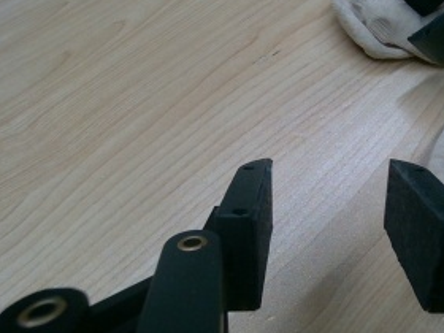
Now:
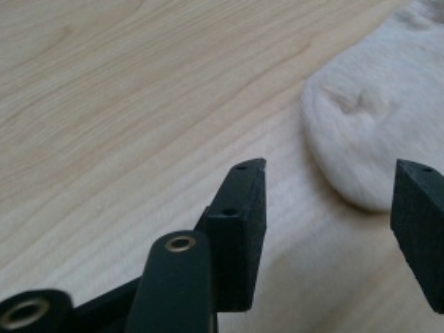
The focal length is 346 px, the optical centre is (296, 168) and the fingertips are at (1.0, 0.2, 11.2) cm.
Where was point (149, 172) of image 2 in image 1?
[138, 147]
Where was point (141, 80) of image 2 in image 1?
[127, 82]
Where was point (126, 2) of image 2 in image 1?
[111, 26]
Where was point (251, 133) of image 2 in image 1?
[213, 109]
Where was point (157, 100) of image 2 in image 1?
[140, 96]
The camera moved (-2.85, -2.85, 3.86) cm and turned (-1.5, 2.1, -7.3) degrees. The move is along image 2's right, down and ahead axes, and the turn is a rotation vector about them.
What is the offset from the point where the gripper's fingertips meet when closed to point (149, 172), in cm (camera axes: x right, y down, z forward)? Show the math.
In image 1: (138, 147)
Lens distortion: small
Without the rotation = (138, 147) rotated by (1.5, -2.1, 7.3) degrees = (127, 116)
Parallax in y = 116 - 172 = -56 px
Pixels from centre = 116 - 168 = -52 px
Depth = (focal length * move down - pixels from centre * move ahead) / parallax = (346 * (-2.85) - (-52) * 3.86) / (-56) = (-986.1 - (-200.72)) / (-56) = -785.38 / (-56) = 14.0 cm
Right of the camera = (x - centre x) * depth / focal length = (149 - 296) * 14.0 / 346 = -5.9 cm
Down from the camera = (y - centre y) * depth / focal length = (172 - 168) * 14.0 / 346 = 0.2 cm
Offset = (right, down, depth) - fingertips = (-5.9, 0.2, 14.0) - (1.0, 0.2, 11.2) = (-6.9, 0.0, 2.8) cm
Between the fingers? no
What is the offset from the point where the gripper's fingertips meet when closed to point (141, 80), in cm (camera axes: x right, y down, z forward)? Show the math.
In image 1: (127, 82)
Lens distortion: small
Without the rotation = (127, 82) rotated by (1.5, -2.1, 7.3) degrees = (123, 48)
Parallax in y = 48 - 80 = -32 px
Pixels from centre = 48 - 168 = -120 px
Depth = (focal length * move down - pixels from centre * move ahead) / parallax = (346 * (-2.85) - (-120) * 3.86) / (-32) = (-986.1 - (-463.2)) / (-32) = -522.9 / (-32) = 16.3 cm
Right of the camera = (x - centre x) * depth / focal length = (141 - 296) * 16.3 / 346 = -7.3 cm
Down from the camera = (y - centre y) * depth / focal length = (80 - 168) * 16.3 / 346 = -4.1 cm
Offset = (right, down, depth) - fingertips = (-7.3, -4.1, 16.3) - (1.0, 0.2, 11.2) = (-8.3, -4.3, 5.1) cm
Between the fingers? no
